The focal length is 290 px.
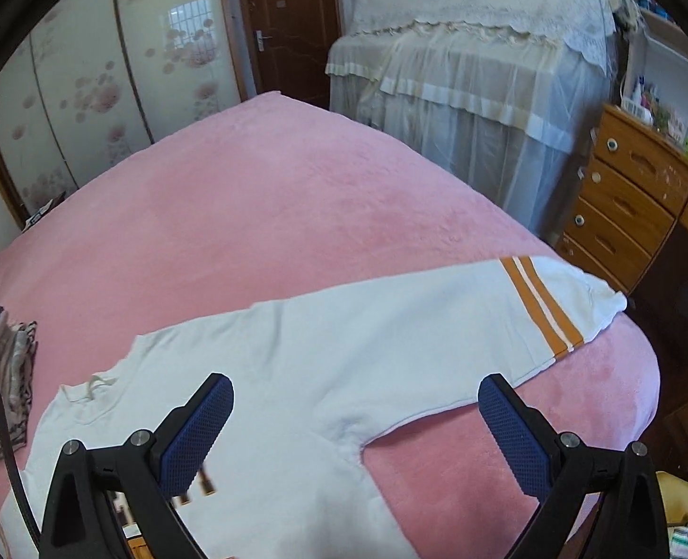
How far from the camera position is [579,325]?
9.33 inches

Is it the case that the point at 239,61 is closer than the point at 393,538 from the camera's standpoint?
No

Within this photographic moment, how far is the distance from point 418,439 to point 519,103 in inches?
35.93

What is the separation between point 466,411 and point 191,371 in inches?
10.84

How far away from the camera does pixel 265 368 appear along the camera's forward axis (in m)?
0.27

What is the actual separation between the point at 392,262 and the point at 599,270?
0.86 meters

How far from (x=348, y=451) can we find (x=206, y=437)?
0.17m

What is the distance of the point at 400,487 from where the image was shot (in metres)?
0.19

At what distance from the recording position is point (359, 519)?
170mm

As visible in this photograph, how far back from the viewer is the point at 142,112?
4.501 feet

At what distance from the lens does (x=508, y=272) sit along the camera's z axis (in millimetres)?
303

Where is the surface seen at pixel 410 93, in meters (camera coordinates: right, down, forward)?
(0.264, -0.765, 1.001)

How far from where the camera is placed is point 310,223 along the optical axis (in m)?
0.41

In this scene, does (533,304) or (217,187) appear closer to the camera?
(533,304)

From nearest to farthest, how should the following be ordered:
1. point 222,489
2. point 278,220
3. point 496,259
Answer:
point 222,489
point 496,259
point 278,220

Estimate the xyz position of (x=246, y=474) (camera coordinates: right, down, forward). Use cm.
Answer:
(-8.5, 16.5, 19.8)

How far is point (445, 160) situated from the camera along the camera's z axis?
105.6cm

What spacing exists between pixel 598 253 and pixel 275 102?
52.61 inches

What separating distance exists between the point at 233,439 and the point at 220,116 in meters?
1.32

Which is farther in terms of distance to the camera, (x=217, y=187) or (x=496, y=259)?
(x=217, y=187)

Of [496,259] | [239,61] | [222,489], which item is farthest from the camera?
[239,61]

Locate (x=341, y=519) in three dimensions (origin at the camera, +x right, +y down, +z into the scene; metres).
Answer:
(-0.004, 0.186, 0.171)

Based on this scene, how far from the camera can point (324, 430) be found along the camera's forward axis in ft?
0.73
